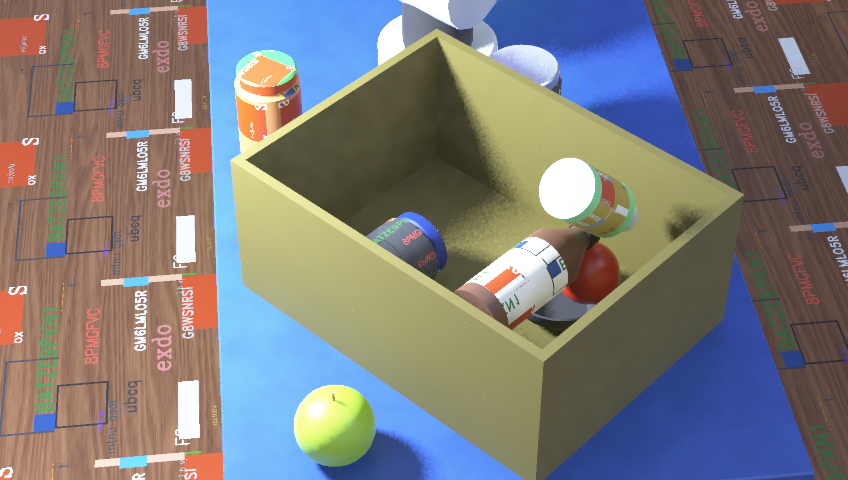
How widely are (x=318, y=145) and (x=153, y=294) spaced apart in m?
1.030

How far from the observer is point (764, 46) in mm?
3215

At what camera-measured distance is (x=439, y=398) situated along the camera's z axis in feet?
5.379

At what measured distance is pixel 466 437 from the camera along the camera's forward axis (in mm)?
1641

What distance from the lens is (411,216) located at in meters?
1.766

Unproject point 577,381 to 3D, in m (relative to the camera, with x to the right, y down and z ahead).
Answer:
(0.139, 0.128, 1.559)

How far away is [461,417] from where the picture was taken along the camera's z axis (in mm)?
1629

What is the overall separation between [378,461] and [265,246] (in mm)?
254

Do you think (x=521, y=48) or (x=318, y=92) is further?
(x=318, y=92)

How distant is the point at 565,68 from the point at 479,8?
15.2 cm

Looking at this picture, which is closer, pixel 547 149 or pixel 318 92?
pixel 547 149

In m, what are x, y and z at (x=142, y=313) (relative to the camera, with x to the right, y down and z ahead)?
(-0.442, 0.115, 2.697)

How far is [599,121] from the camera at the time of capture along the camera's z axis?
1.730 m

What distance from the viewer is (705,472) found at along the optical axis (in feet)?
5.295

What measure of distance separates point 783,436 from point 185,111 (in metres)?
1.674

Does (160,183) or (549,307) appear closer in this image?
(549,307)

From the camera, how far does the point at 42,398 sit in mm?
2565
